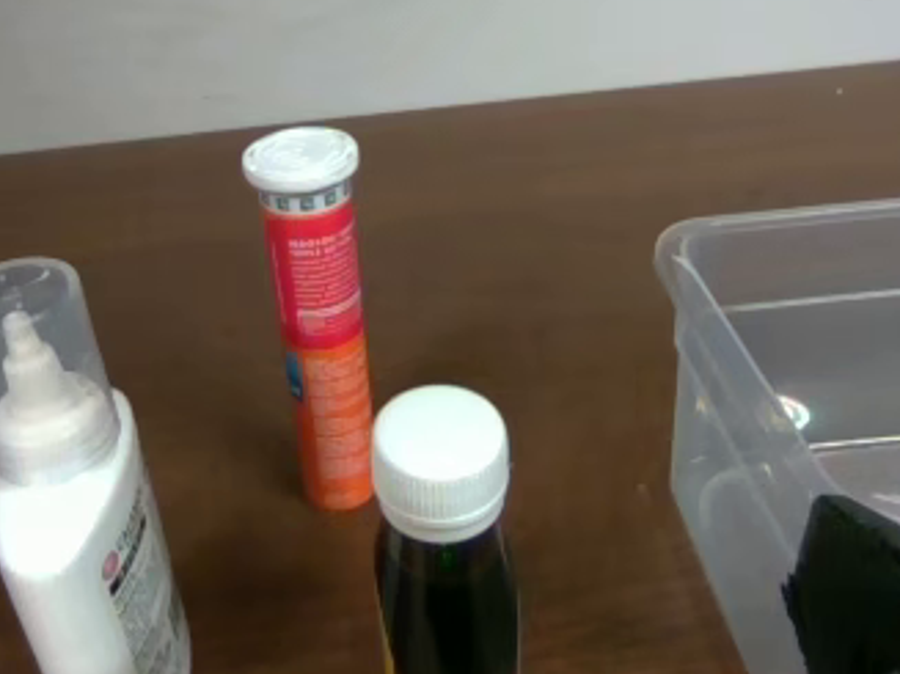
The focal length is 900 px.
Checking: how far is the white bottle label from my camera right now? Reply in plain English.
About 22 cm from the camera.
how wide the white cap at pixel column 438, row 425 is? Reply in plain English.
Around 3 cm, I'd say.
